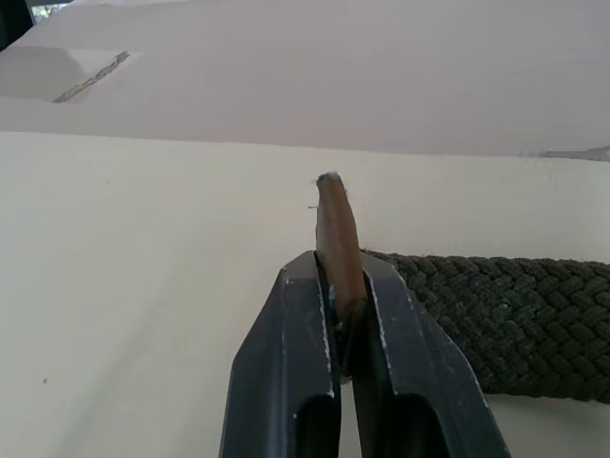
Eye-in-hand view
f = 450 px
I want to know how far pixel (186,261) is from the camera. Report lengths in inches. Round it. 5
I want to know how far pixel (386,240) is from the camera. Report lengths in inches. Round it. 5
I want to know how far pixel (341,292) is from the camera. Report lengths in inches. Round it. 3
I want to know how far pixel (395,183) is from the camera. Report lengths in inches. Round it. 6
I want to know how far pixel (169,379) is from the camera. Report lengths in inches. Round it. 4
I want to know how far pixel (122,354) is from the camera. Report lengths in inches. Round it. 5
